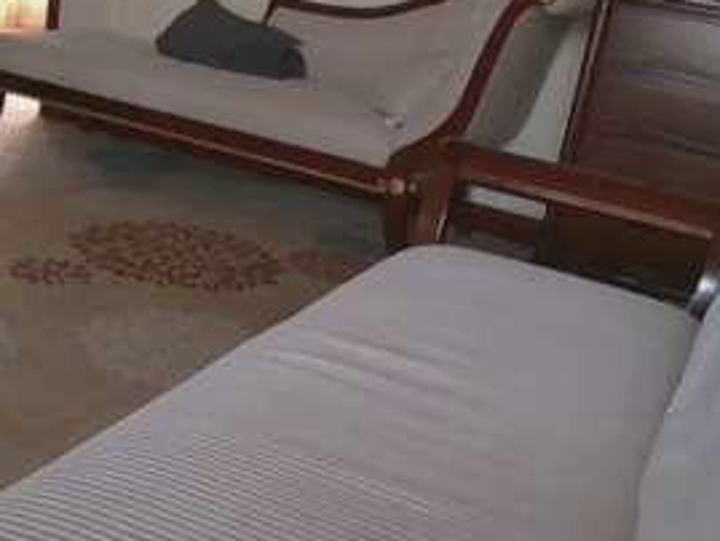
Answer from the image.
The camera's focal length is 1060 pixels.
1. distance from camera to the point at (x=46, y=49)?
approximately 3356 millimeters
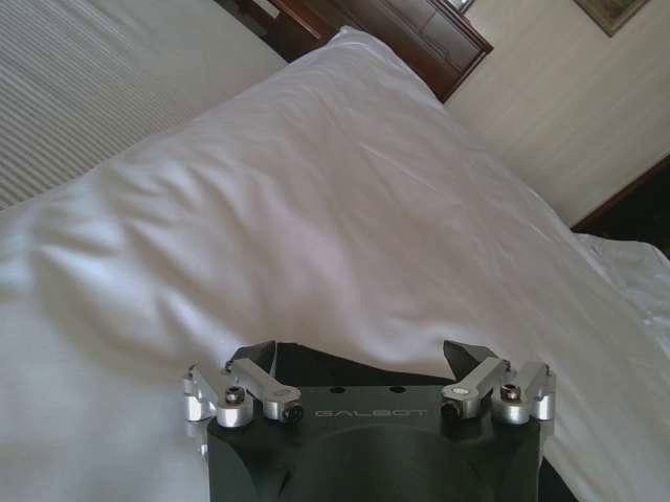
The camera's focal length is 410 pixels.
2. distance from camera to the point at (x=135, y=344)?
approximately 172 millimeters
